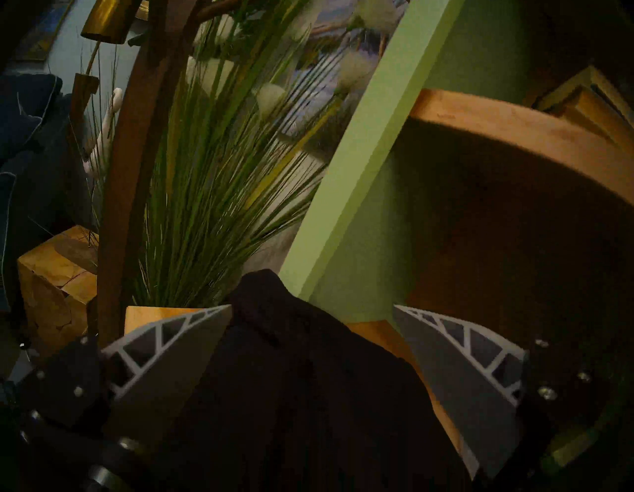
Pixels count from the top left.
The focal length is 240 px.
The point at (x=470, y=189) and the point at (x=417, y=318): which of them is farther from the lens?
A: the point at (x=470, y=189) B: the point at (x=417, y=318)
A
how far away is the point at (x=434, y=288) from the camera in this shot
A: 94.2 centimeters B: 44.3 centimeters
B
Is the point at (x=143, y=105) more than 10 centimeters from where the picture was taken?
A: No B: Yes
B
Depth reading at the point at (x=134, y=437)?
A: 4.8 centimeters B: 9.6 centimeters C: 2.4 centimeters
A
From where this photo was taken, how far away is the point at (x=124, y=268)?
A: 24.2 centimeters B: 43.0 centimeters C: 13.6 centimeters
B
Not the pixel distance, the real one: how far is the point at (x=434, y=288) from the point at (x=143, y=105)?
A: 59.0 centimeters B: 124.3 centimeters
A
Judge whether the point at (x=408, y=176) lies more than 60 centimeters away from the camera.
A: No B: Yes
A
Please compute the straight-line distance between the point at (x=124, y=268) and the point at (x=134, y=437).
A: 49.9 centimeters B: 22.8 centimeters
A
